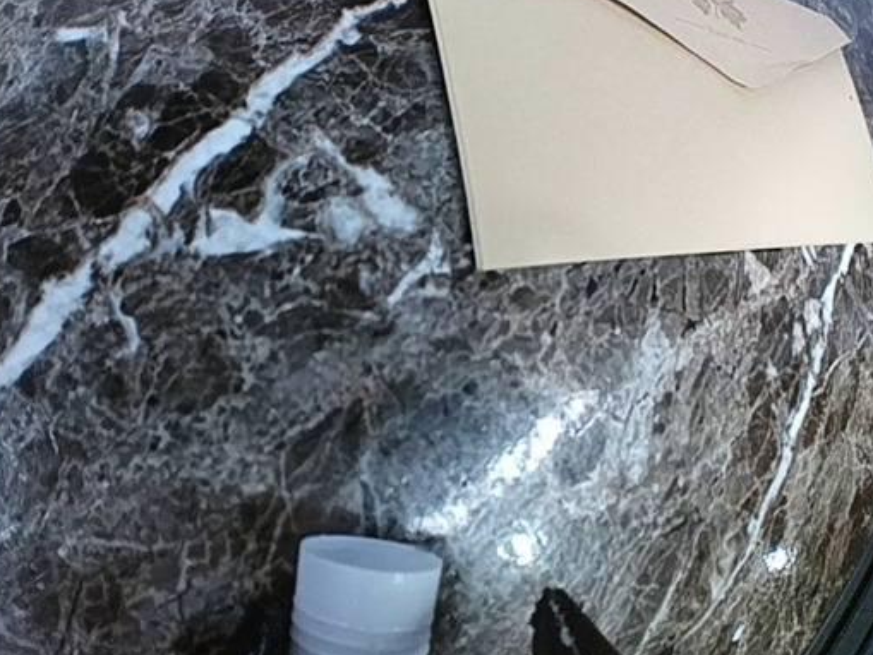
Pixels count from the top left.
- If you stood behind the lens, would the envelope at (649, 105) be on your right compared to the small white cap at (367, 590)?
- Yes.
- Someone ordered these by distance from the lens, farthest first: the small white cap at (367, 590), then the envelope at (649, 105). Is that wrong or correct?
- Wrong.
